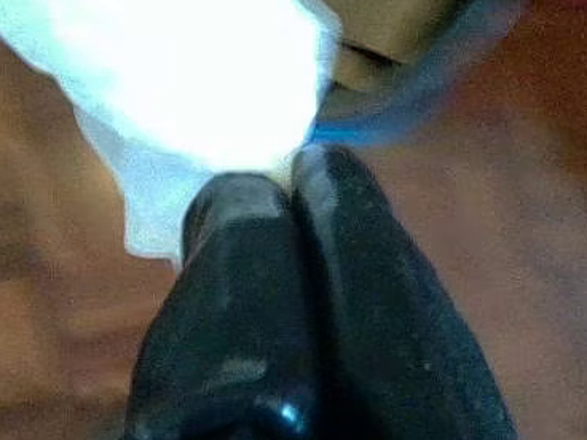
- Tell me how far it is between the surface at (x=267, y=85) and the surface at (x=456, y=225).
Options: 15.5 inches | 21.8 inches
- 21.8 inches
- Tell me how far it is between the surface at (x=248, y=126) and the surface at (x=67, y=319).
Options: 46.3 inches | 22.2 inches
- 22.2 inches
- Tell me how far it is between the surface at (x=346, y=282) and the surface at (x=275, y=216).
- 0.5 inches
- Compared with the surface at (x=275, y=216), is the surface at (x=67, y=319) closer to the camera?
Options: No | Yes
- No
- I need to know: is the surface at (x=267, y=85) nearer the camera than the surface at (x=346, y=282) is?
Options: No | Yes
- No
